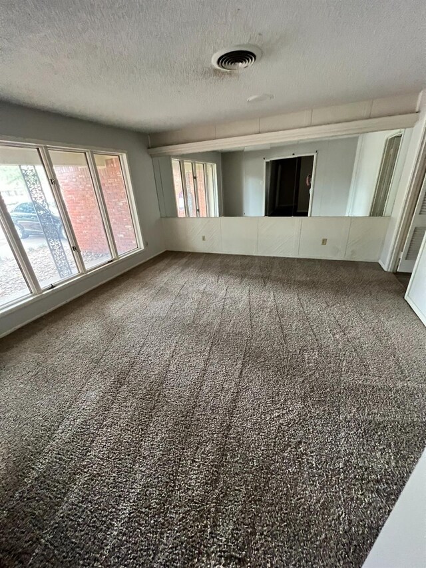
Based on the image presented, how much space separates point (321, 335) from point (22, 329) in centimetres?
321

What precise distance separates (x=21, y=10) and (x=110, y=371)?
2203mm

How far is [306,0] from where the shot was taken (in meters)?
1.17

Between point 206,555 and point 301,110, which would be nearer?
point 206,555

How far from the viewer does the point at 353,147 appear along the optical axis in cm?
399

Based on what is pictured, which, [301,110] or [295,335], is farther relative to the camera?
[301,110]

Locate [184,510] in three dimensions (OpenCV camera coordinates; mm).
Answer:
(-134, 1070, 1076)

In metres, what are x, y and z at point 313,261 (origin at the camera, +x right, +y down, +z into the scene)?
(1.78, -0.40, 4.05)

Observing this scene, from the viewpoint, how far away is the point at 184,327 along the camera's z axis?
7.91 ft

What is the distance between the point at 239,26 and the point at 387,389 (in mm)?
2504

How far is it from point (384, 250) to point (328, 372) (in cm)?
286

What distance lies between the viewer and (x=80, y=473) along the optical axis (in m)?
1.24

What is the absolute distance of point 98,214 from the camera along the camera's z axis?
3555mm

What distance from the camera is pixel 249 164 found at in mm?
4926

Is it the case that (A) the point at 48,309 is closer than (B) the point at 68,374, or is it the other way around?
(B) the point at 68,374

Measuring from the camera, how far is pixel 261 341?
6.98ft

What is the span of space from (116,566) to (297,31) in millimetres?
2898

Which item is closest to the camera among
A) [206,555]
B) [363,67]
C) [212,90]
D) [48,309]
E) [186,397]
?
[206,555]

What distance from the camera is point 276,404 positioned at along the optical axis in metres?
1.55

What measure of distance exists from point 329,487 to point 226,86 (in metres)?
3.16

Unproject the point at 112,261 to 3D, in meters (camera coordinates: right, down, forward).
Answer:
(-1.69, -0.38, 3.84)

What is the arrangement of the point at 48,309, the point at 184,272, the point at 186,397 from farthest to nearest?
1. the point at 184,272
2. the point at 48,309
3. the point at 186,397

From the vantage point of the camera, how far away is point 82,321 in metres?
2.65
